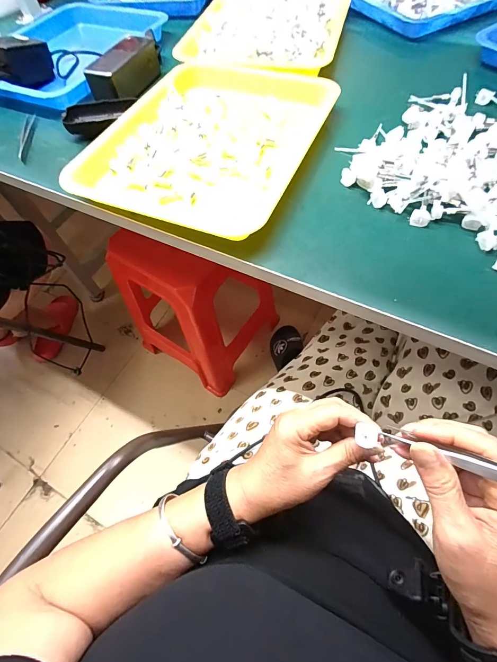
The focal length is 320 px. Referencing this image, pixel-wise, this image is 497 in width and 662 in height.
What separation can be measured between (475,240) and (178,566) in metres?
0.42

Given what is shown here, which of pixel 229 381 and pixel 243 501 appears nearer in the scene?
pixel 243 501

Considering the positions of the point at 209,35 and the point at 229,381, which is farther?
the point at 229,381

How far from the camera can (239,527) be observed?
272mm

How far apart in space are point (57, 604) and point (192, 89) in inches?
24.64

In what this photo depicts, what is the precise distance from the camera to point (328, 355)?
51.7 centimetres

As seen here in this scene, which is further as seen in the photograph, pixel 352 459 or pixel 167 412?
pixel 167 412

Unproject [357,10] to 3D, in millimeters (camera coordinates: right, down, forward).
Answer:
(208, -611, 616)

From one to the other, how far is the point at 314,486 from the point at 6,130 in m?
0.68

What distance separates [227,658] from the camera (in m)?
0.19

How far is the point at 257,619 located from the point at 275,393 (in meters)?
0.28

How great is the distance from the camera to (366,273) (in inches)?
12.90

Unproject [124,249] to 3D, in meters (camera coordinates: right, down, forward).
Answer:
(-0.278, -0.184, 0.725)

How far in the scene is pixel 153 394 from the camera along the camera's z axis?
107.1cm

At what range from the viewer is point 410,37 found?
563 mm

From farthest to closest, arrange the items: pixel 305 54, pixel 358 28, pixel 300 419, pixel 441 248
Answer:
pixel 358 28 → pixel 305 54 → pixel 441 248 → pixel 300 419

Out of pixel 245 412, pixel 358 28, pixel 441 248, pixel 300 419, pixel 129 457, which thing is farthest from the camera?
pixel 358 28

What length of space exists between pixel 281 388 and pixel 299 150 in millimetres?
325

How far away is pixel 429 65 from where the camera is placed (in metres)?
0.51

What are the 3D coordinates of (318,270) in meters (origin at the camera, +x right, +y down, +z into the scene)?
(0.072, -0.062, 0.331)

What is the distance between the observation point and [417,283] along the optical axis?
0.32 metres

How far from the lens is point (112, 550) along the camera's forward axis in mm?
277

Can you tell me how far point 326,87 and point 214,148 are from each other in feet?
0.59
